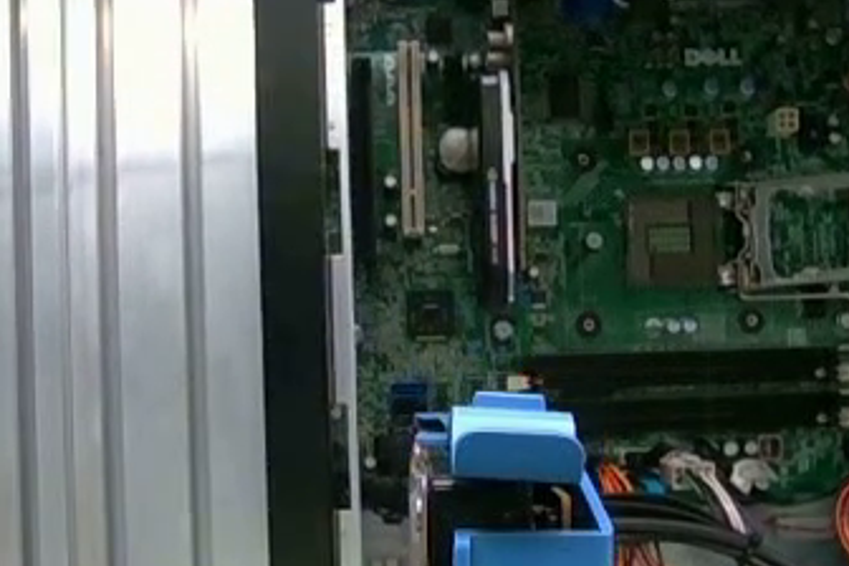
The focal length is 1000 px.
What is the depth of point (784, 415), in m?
0.45
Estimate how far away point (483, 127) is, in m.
0.39
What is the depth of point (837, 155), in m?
0.46
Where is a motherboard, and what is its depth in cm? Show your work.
Pixel: (620, 213)
Opposite edges: (601, 454), (619, 14)
Apparent span = √((619 - 601)² + (454 - 14)²) = 440 px
True span ≈ 20.1 cm
Depth = focal length × true span / apparent span = 1000 × 20.1 / 440 = 45.7 cm
